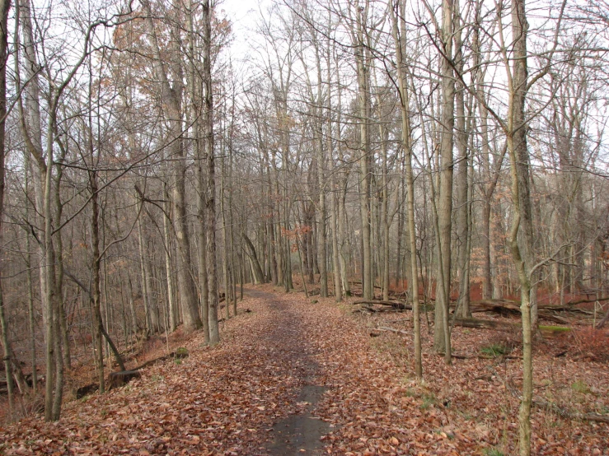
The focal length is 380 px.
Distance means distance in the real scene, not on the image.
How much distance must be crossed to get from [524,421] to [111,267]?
19951mm

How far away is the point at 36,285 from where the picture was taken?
22.1m

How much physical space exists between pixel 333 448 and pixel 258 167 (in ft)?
71.4

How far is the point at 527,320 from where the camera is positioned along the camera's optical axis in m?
3.36

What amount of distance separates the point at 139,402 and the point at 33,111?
6.84 meters

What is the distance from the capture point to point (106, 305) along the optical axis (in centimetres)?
1672

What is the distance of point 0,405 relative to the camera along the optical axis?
36.6 ft

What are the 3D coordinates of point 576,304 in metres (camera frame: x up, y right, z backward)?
(-2.81, 10.02, -13.92)

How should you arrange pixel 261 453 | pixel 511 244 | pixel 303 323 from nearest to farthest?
pixel 511 244
pixel 261 453
pixel 303 323

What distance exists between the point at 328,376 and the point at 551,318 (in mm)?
8588

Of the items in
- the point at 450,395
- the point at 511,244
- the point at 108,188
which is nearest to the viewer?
the point at 511,244

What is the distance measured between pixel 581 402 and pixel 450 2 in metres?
7.05

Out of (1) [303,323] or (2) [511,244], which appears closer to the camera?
(2) [511,244]

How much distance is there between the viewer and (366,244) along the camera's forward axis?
52.7 feet

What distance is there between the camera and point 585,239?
12891mm

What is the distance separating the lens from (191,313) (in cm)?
1440

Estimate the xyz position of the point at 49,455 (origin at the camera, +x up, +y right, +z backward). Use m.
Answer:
(-2.28, -2.55, -3.79)

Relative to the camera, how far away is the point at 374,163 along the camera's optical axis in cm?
1677

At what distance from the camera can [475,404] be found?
5.45 metres

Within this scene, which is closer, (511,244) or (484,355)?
(511,244)

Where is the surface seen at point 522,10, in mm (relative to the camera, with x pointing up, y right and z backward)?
(3247, 3253, -5629)

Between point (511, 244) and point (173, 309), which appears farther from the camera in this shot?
point (173, 309)

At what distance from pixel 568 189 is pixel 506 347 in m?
12.2
